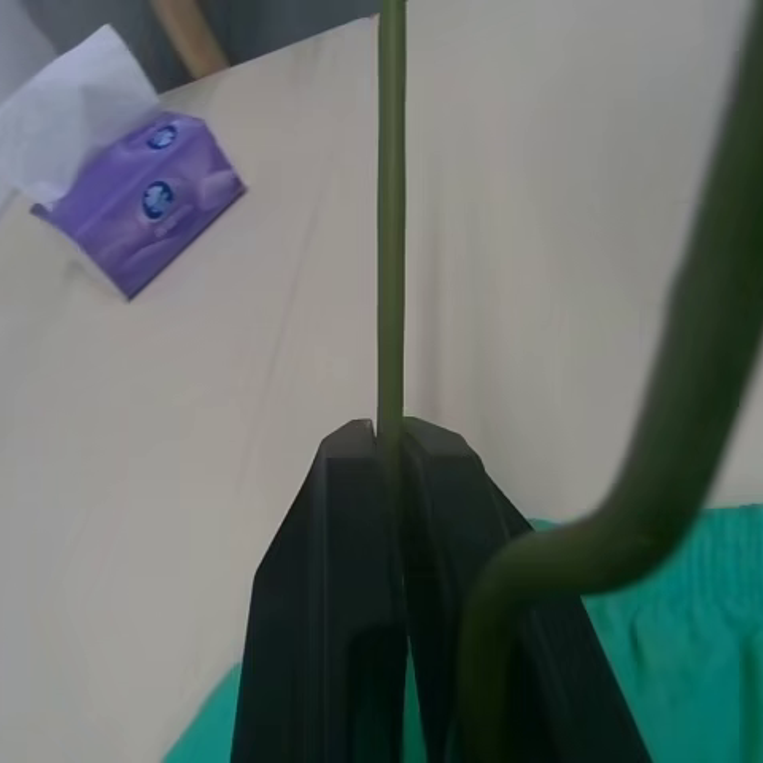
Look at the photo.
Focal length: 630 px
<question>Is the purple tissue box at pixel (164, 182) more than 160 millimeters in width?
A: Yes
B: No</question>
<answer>B: No</answer>
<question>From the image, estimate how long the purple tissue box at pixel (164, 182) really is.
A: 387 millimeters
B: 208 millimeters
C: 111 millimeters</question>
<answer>C: 111 millimeters</answer>
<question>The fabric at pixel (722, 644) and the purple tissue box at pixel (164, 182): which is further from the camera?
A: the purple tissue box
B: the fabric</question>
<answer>A: the purple tissue box</answer>
